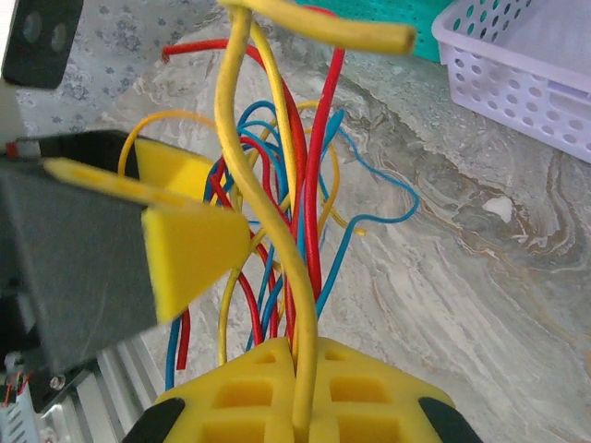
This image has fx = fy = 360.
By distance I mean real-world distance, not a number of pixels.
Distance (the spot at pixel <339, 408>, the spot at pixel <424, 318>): 21.3 cm
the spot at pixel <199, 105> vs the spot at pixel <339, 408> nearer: the spot at pixel <339, 408>
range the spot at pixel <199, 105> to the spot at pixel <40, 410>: 37.0 cm
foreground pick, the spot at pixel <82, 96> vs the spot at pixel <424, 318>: the spot at pixel <424, 318>
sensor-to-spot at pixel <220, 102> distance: 6.6 cm
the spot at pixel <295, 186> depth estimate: 9.3 cm
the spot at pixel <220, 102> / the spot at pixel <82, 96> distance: 63.2 cm
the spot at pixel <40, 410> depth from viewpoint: 33.8 cm
